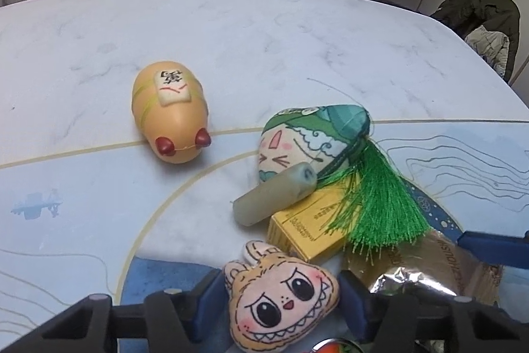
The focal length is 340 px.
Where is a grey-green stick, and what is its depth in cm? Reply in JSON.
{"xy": [275, 195], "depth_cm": 17.1}
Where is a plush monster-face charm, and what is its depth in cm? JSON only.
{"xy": [284, 300], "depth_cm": 13.2}
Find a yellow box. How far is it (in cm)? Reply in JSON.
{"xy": [307, 234], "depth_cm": 16.7}
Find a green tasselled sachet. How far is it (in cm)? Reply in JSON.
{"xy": [318, 140], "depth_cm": 18.0}
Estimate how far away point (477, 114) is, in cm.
34.7
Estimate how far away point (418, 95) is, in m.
0.330
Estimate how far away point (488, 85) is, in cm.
40.9
